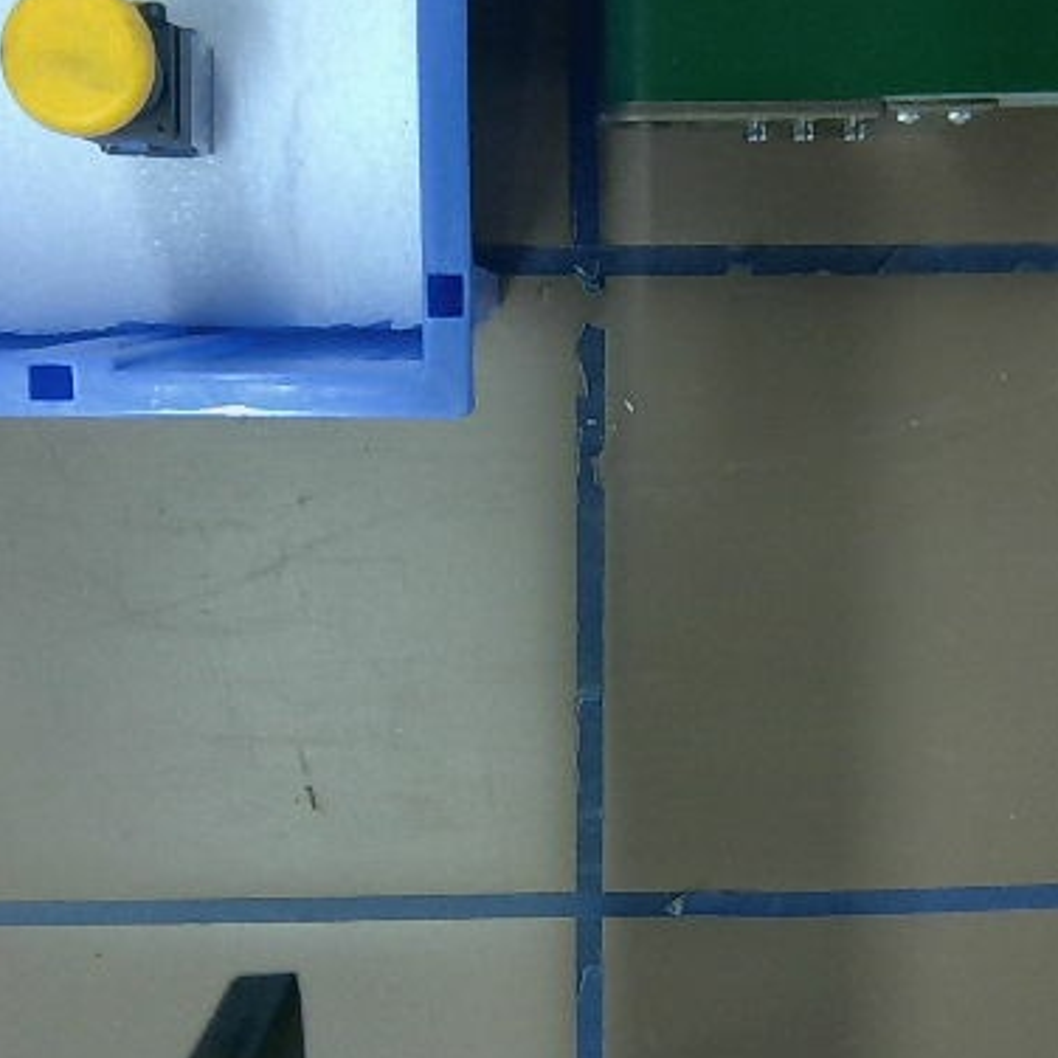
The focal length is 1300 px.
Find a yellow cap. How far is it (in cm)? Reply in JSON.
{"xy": [80, 54], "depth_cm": 32.9}
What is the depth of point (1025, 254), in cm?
45.4
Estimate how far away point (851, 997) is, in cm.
50.6
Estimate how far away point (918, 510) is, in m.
0.470
